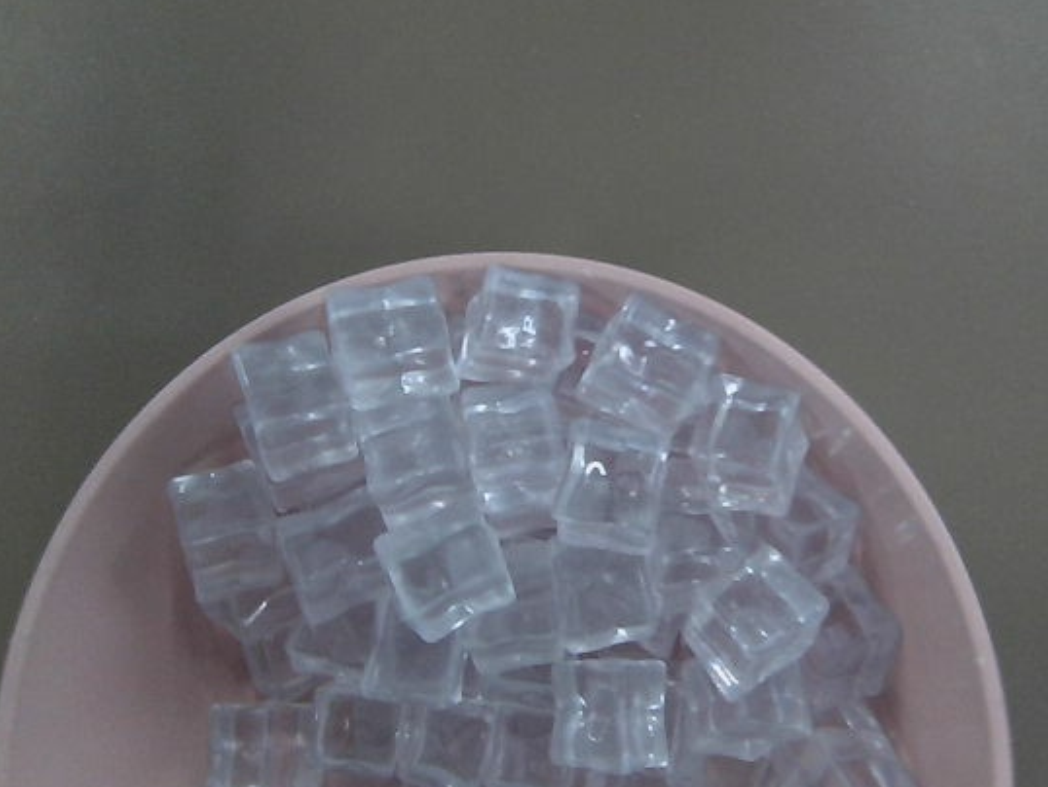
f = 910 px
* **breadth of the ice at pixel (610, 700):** 2.5 centimeters
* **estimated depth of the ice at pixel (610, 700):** 21.3 centimeters
